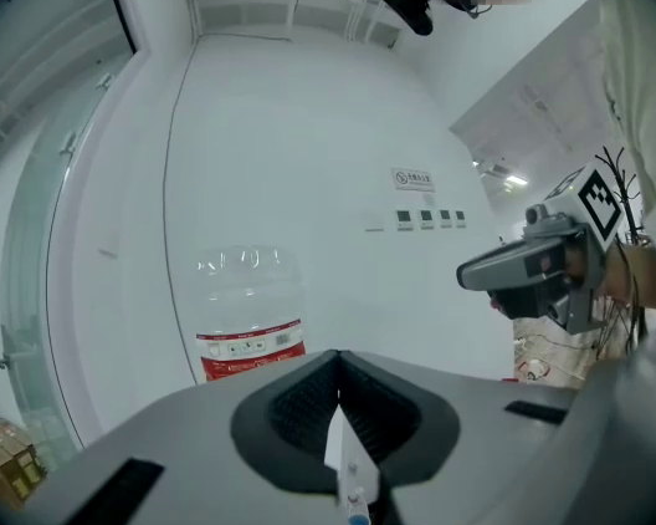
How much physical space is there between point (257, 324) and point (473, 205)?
1.28 meters

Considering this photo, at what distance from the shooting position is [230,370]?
0.27m

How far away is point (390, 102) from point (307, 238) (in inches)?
41.69

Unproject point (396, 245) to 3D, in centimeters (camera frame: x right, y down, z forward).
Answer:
(28.9, -7.0, 75.5)

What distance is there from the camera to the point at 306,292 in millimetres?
632

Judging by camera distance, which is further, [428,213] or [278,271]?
[428,213]

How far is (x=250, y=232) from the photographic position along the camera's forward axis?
0.61 meters

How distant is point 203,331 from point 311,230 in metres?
0.48

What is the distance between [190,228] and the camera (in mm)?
555

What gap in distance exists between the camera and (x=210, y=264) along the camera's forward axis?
0.981ft

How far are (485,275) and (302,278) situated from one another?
55.4cm

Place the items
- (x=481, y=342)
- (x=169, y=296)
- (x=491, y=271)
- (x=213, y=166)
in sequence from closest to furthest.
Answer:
1. (x=491, y=271)
2. (x=169, y=296)
3. (x=213, y=166)
4. (x=481, y=342)

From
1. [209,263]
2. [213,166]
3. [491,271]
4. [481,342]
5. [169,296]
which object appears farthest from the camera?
[481,342]

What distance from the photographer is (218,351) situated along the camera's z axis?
26.8 centimetres

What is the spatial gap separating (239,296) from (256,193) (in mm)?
475

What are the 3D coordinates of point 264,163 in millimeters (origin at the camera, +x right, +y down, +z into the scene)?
(-251, -387, 663)

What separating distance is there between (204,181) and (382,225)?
2.355ft

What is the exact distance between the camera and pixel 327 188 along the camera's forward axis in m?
0.71

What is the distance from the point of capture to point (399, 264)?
74.3cm

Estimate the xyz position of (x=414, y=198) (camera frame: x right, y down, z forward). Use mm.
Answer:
(413, -307, 822)

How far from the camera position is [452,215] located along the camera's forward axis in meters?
0.88

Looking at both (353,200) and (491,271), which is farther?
(353,200)

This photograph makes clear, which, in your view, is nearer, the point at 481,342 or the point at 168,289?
the point at 168,289
